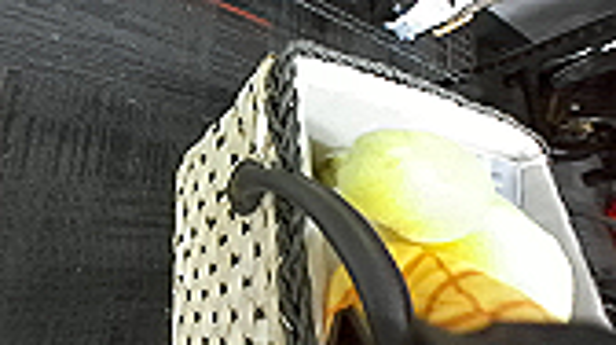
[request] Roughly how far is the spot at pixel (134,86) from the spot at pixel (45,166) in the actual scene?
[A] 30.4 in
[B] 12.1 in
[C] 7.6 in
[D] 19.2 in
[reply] C
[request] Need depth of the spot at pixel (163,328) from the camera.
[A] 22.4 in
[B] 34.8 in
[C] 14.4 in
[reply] A
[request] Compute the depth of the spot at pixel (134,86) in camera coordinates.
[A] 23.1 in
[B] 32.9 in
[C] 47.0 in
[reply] A
